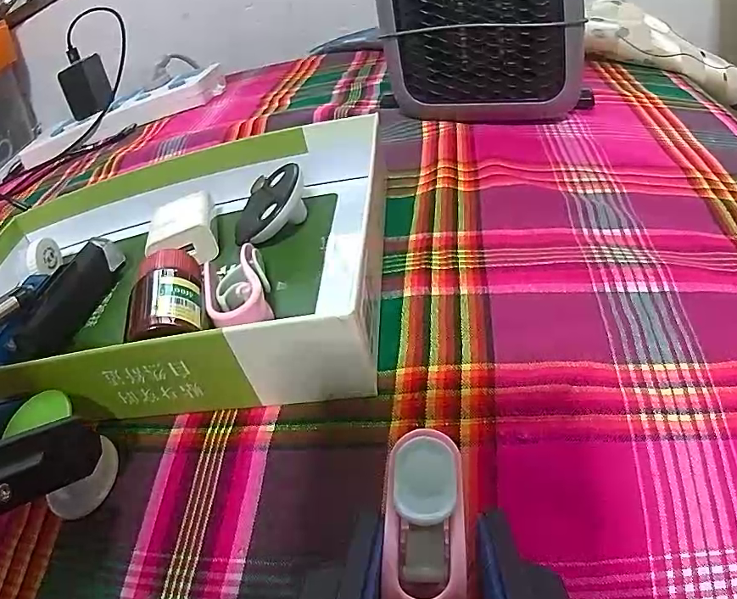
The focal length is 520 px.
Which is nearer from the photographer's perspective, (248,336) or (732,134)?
(248,336)

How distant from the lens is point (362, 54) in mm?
501

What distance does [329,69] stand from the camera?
18.89 inches

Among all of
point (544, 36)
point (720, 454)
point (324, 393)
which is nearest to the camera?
point (720, 454)

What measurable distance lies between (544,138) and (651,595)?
24.6 cm

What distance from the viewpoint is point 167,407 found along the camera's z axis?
16.4cm

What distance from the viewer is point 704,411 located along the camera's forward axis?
12.8 centimetres

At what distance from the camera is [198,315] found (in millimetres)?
167

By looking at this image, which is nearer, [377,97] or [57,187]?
[377,97]

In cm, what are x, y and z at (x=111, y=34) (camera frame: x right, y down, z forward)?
(-37.6, -39.9, 62.3)

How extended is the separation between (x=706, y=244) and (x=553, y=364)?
3.94 inches

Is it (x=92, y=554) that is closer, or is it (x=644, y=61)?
(x=92, y=554)

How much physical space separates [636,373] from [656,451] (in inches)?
1.13

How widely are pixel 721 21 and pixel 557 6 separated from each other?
530 mm

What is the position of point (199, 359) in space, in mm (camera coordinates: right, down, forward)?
(-50, 16, 147)

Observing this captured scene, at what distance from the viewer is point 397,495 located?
0.353ft

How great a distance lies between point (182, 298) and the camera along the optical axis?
0.552ft

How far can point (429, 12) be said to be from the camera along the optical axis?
26.1 cm

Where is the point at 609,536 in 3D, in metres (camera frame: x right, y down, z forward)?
(0.059, 0.057, 0.108)

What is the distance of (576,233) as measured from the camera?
20.3cm

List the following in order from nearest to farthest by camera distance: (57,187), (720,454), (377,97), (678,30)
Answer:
(720,454)
(377,97)
(57,187)
(678,30)

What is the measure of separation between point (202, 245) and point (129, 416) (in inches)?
3.48

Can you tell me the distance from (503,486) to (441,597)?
4.2 cm
